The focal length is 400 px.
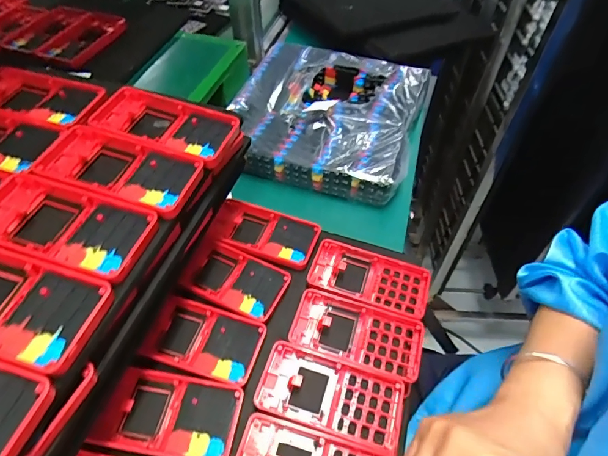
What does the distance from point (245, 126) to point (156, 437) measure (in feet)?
1.35

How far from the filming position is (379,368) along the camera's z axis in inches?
14.66

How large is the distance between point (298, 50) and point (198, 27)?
26.8cm

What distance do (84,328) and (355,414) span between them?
0.750ft

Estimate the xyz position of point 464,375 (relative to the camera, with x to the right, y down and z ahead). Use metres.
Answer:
(0.210, 0.193, 0.524)

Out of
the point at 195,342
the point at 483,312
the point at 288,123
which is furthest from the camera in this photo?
the point at 483,312

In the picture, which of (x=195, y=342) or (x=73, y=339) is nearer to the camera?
(x=73, y=339)

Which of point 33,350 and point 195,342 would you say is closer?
point 33,350

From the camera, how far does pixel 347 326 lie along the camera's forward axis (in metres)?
0.40

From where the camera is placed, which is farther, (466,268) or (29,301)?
(466,268)

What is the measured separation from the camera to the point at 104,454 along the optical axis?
31.4 cm

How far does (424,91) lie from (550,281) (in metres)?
0.38

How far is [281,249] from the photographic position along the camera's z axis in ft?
1.48

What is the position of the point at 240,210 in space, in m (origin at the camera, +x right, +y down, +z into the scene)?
(-0.076, -0.021, 0.488)

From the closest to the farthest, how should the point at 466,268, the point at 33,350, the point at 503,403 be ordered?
the point at 33,350 → the point at 503,403 → the point at 466,268

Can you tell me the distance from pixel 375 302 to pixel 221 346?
156mm

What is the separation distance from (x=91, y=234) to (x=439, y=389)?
459 mm

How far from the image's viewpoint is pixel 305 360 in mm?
377

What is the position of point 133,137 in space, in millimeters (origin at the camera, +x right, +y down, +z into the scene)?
(-148, -79, 353)

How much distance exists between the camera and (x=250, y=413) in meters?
0.34

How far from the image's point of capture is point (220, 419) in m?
0.34

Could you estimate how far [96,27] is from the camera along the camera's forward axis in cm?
60.8

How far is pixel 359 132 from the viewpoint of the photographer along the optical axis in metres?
0.58
